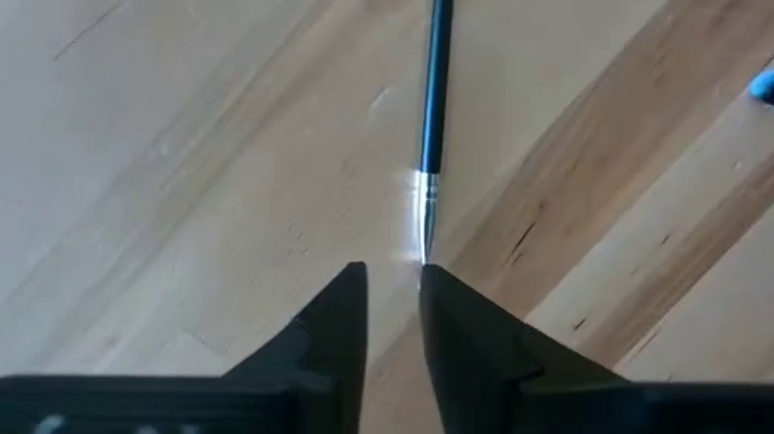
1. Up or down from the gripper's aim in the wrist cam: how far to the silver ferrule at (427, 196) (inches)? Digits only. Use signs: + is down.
-0.4
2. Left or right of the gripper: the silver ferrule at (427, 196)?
right
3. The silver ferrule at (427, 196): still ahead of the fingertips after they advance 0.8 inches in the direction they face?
yes
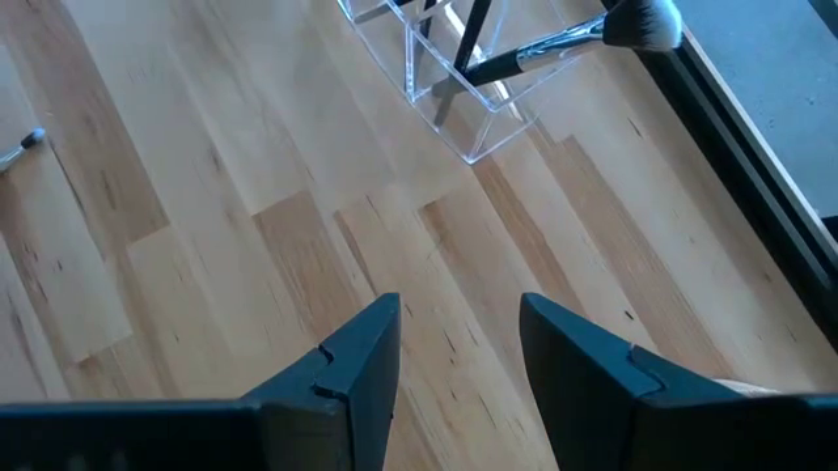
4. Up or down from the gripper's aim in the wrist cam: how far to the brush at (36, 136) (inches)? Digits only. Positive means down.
-0.9
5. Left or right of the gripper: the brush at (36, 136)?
left
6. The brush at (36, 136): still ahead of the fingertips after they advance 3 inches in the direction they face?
yes
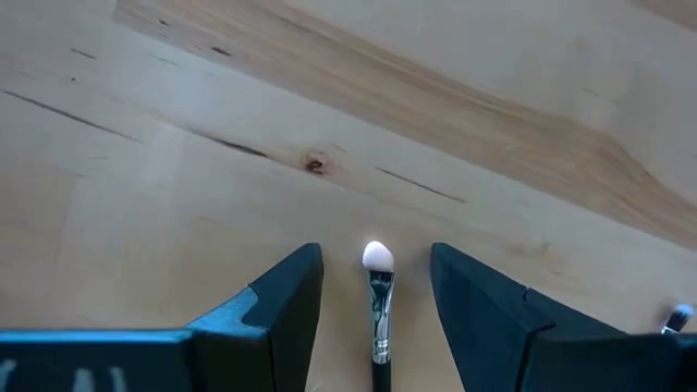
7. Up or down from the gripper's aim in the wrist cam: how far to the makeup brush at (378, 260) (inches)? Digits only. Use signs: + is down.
-0.2
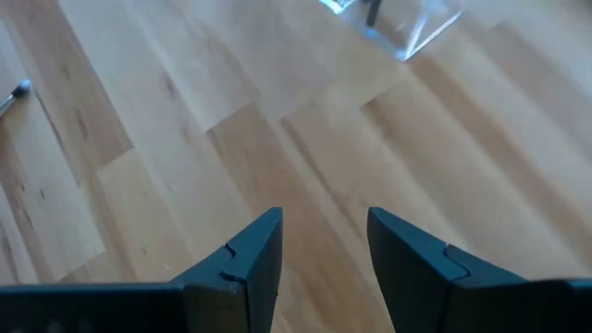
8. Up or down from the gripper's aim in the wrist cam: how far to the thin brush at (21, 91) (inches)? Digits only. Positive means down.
-1.3
